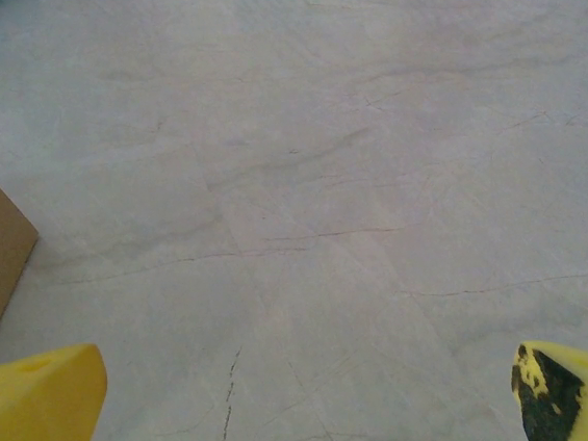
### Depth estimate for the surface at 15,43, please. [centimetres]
about 32.8 cm

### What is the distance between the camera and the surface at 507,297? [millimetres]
about 164 mm

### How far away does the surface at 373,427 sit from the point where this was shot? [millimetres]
about 141 mm

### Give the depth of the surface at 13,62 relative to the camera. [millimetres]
about 309 mm

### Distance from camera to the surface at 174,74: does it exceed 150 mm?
yes

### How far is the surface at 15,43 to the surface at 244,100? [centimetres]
about 21.8 cm

